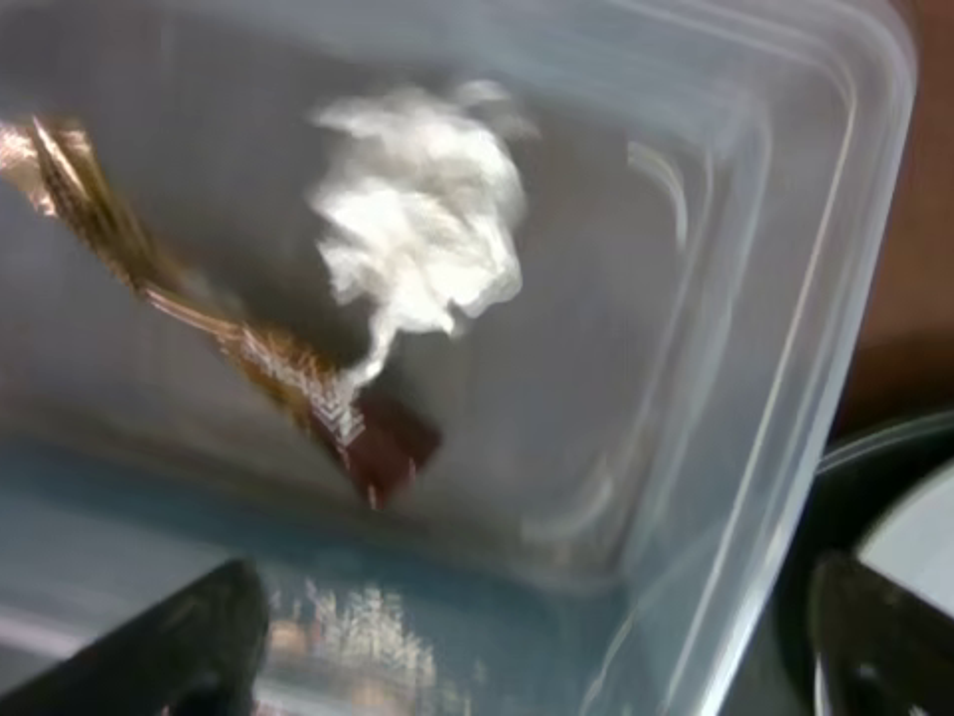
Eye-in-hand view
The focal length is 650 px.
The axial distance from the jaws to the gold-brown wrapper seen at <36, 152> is 15.2 cm.
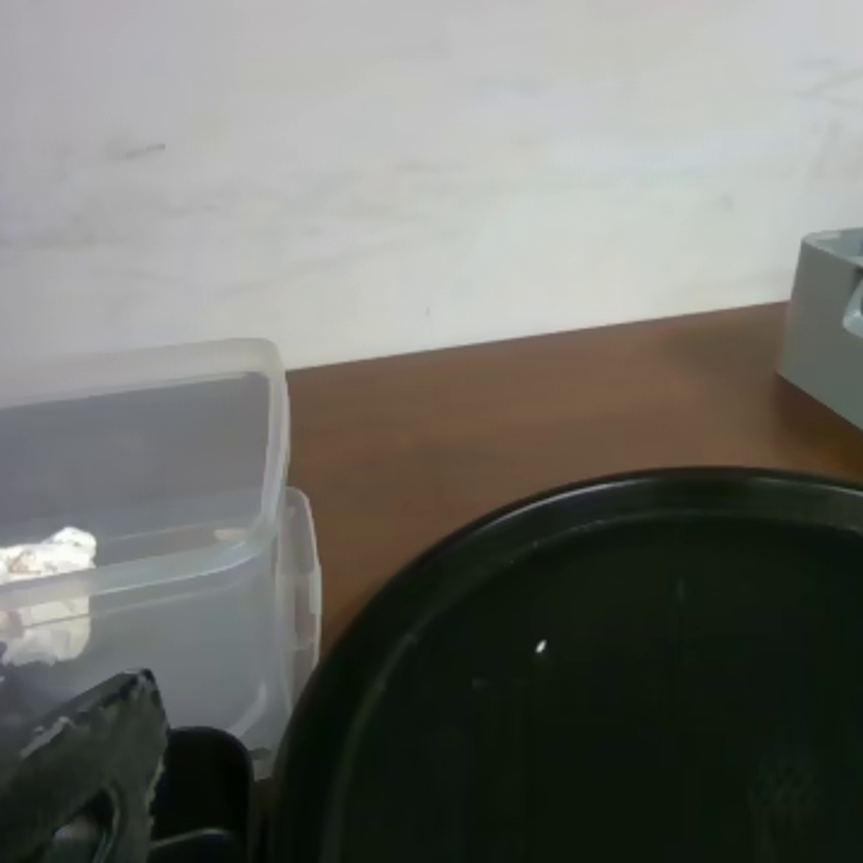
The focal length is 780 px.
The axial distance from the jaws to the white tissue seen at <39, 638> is 10.8 cm.
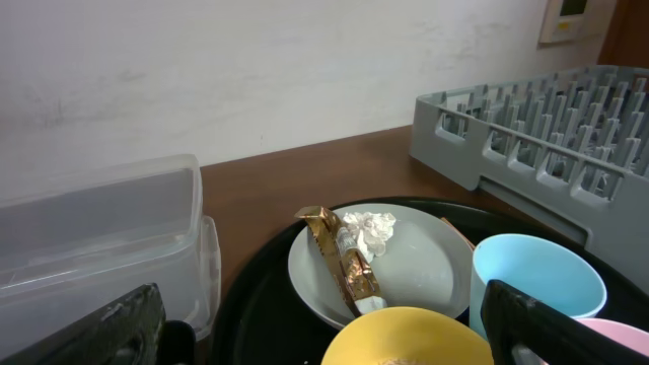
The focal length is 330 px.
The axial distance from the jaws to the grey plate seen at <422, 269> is 19.7 cm.
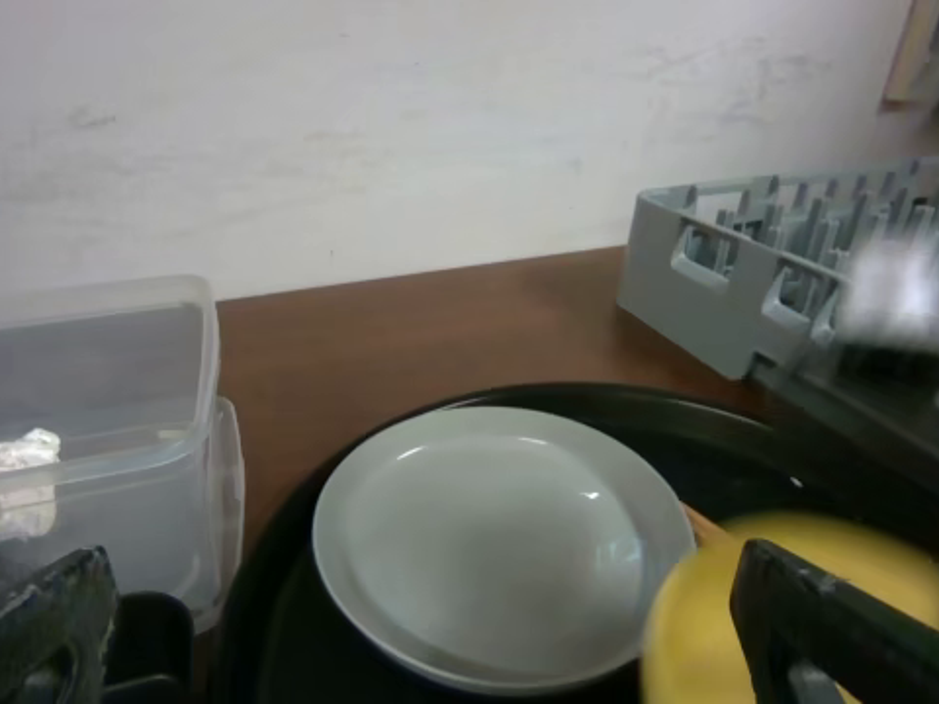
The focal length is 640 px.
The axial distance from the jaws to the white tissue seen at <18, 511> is 10.8 cm.
